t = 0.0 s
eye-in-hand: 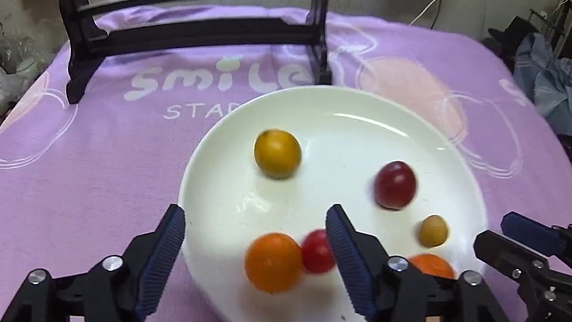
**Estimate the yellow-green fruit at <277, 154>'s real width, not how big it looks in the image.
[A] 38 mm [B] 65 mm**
[A] 38 mm

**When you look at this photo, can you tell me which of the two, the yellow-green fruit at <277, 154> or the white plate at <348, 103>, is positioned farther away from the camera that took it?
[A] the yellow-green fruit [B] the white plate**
[B] the white plate

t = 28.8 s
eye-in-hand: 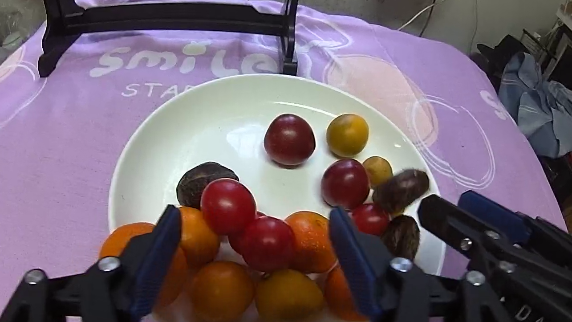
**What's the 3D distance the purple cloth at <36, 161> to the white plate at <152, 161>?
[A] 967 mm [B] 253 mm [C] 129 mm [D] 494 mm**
[C] 129 mm

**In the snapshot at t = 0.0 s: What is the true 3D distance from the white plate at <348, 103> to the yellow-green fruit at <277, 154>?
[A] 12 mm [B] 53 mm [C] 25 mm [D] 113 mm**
[D] 113 mm

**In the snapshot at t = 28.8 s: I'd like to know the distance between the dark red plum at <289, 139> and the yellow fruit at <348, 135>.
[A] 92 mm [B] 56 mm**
[B] 56 mm

